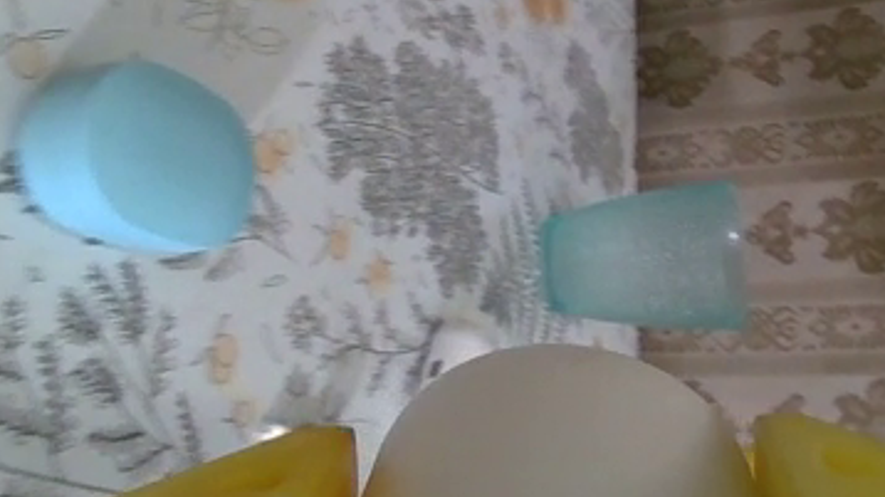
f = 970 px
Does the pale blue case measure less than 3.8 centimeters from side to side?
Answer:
No
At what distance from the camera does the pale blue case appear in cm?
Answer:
Roughly 21.1 centimeters.
